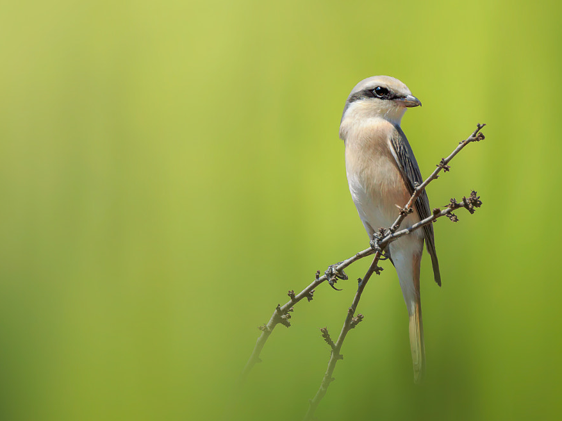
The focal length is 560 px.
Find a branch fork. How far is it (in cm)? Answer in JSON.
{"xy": [338, 273], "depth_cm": 30.1}
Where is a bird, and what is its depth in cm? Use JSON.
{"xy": [389, 186], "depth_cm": 32.8}
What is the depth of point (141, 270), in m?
0.318
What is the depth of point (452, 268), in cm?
30.9
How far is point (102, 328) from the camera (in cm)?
31.2
